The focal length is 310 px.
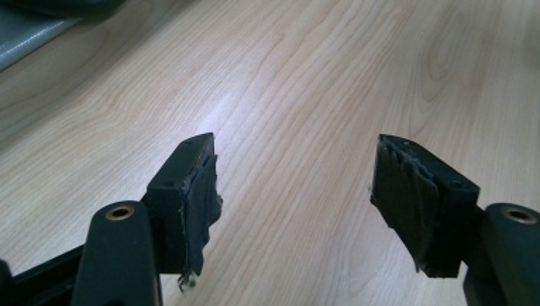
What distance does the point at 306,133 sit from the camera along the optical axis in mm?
212

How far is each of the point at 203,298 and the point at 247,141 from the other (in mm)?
93

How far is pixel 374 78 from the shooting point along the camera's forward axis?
0.833ft

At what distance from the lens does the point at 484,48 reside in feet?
1.043

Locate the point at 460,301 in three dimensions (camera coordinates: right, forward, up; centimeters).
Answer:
(11.7, 18.8, -9.1)

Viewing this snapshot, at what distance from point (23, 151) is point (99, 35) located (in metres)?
0.091

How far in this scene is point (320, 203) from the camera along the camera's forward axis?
7.53 inches

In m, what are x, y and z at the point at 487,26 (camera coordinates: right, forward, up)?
(0.240, 0.339, 0.140)

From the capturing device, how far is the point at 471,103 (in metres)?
0.273

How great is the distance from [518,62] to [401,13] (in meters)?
0.139

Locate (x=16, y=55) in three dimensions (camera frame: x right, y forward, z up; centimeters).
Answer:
(-14.9, 17.6, 5.7)

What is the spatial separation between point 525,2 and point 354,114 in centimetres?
34.4

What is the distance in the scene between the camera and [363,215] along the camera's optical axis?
196mm

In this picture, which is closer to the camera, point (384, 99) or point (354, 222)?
point (354, 222)

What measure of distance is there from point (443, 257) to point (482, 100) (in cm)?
26.5

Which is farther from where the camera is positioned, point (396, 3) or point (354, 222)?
point (396, 3)

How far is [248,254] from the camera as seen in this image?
16.6 centimetres

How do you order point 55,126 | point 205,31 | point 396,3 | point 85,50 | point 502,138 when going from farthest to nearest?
point 396,3, point 502,138, point 205,31, point 85,50, point 55,126

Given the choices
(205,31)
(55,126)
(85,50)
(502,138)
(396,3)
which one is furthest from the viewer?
(396,3)

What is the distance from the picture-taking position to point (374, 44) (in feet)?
0.898

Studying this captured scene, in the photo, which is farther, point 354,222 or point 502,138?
point 502,138

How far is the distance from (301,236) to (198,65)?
133 mm

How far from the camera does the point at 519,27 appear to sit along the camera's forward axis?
35.7 cm
